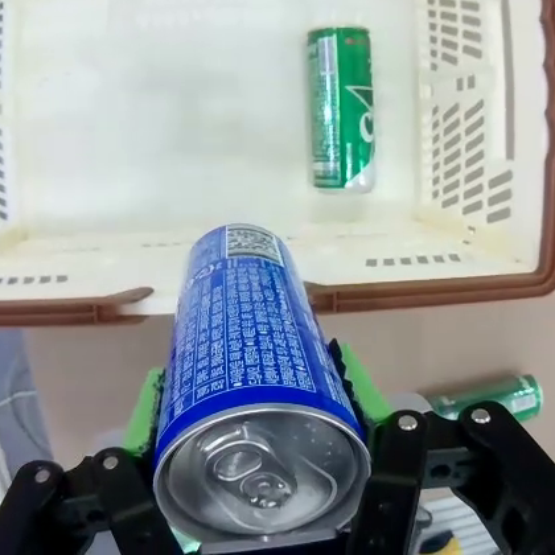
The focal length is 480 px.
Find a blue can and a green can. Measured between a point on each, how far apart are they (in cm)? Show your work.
Blue can: at (246, 332), depth ≈ 12.4 cm
Green can: at (341, 110), depth ≈ 34.8 cm
Offset across the image ≈ 14.5 cm
Depth offset = 34.8 - 12.4 = 22.4 cm
Distance = √(offset across the image² + depth offset²) = √(14.5² + 22.4²) = 26.7 cm
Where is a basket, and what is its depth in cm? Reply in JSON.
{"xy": [550, 119], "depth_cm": 21.9}
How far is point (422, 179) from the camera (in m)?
0.405
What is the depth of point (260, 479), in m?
0.100
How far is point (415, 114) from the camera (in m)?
0.400
